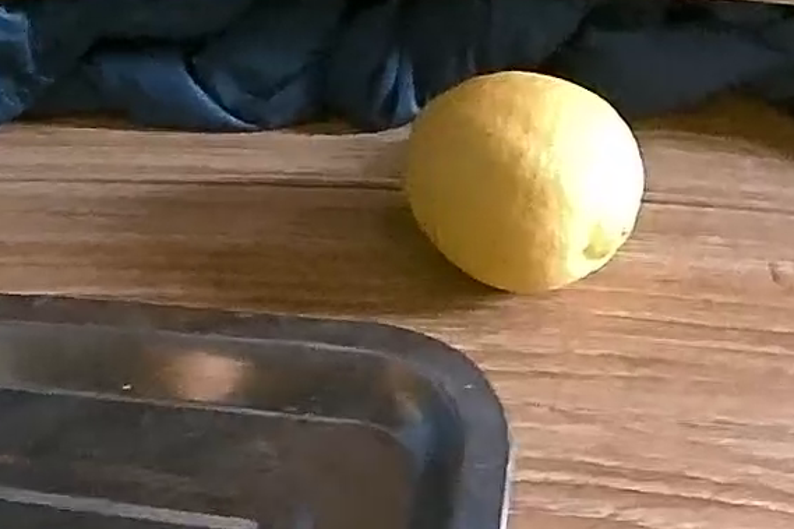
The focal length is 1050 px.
[request] Going by the photo, to move the dark blue cloth at pixel column 226, row 60 to where the lemon is, would you go right or left?
[reply] right
[request] To get the lemon onto the dark blue cloth at pixel column 226, row 60, is the required image direction down or up?
[reply] up
[request] At a 0.088 meters opening, is the lemon too wide for the gripper fingers?
[reply] No
